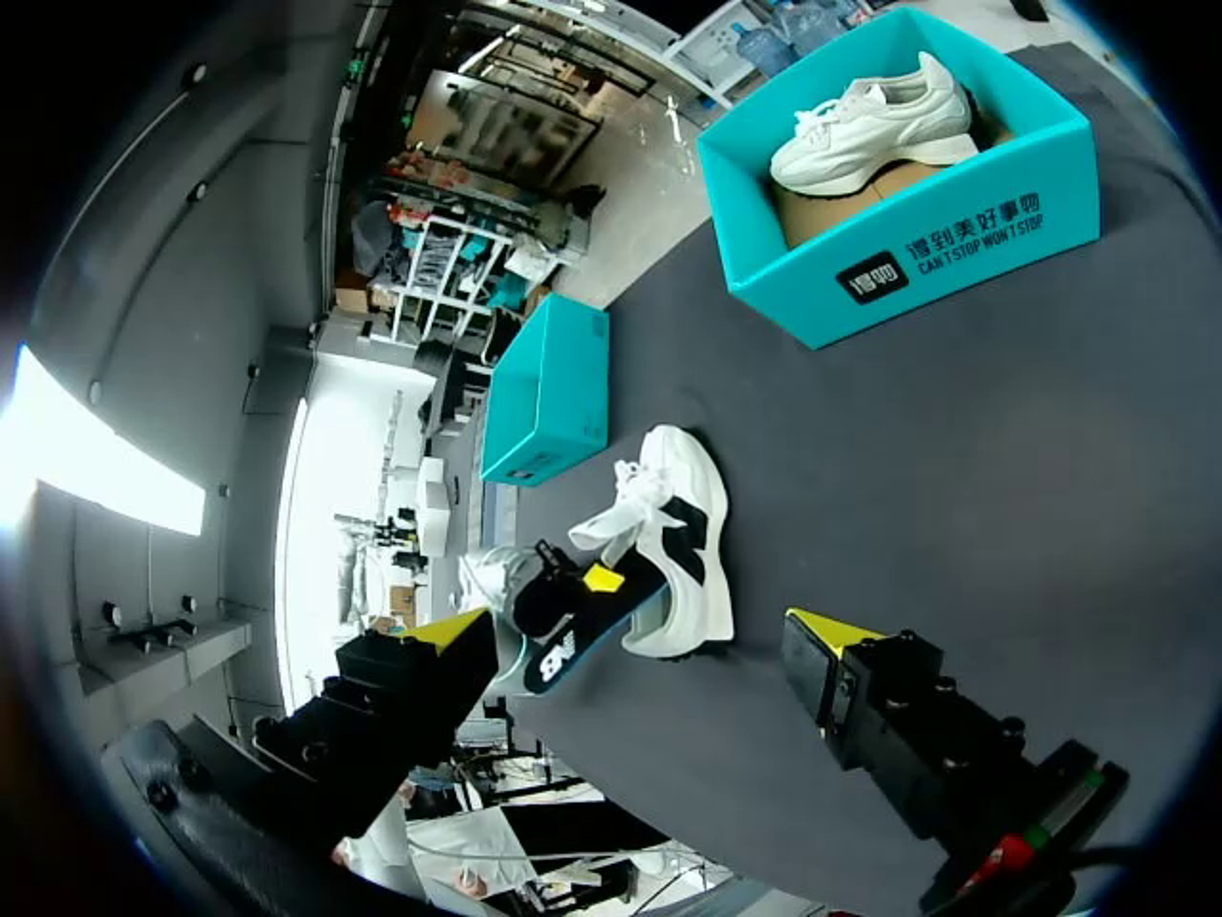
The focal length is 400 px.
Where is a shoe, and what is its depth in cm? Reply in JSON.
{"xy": [673, 505], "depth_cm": 45.7}
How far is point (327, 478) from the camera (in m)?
3.542
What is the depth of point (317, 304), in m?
3.448
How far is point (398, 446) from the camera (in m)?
3.940
